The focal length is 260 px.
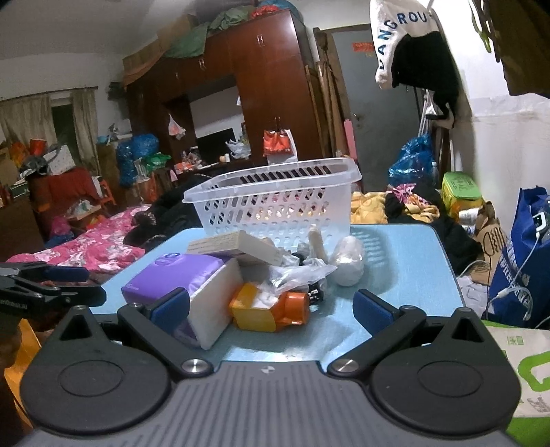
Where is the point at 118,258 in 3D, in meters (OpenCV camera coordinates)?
(-0.801, 0.155, 1.158)

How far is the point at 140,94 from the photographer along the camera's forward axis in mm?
2962

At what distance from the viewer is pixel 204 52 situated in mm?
2432

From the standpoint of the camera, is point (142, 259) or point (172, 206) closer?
point (142, 259)

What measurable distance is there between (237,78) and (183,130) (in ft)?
3.820

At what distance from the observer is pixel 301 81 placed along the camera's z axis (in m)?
2.259

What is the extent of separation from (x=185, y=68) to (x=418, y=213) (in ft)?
9.866

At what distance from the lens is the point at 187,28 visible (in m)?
2.351

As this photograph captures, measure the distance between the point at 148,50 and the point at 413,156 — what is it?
11.624ft

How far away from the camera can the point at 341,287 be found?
0.312 m

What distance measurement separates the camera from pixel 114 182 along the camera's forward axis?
10.387 feet

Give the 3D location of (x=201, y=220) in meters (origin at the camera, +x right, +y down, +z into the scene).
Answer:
(-0.120, -0.014, 0.426)

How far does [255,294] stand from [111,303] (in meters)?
0.275

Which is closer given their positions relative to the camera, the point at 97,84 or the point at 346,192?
the point at 346,192

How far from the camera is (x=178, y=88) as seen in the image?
9.016 feet

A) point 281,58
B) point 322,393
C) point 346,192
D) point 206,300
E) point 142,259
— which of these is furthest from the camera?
point 281,58

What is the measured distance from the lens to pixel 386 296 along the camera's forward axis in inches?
10.96

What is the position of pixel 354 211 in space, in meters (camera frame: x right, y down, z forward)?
(0.421, -0.087, 1.262)

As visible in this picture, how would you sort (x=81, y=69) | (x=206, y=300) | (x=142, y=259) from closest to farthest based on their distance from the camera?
1. (x=206, y=300)
2. (x=142, y=259)
3. (x=81, y=69)

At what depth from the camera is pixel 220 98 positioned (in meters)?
3.113

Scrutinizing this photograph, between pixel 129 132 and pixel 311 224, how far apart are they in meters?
3.948

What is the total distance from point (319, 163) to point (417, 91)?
8.469 feet

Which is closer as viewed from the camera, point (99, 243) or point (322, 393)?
point (322, 393)
